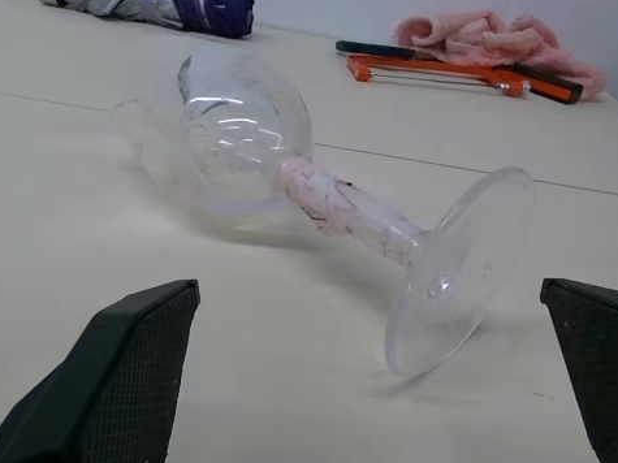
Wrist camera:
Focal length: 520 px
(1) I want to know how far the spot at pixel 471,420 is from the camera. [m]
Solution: I'd estimate 0.147 m.
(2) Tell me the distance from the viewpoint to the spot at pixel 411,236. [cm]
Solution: The depth is 17.4 cm.
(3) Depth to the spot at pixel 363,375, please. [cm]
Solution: About 15.9 cm.
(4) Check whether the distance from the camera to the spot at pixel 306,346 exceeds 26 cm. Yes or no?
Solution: No
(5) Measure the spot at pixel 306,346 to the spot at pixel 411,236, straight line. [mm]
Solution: 51 mm or so.
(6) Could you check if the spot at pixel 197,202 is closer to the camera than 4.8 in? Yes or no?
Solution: No
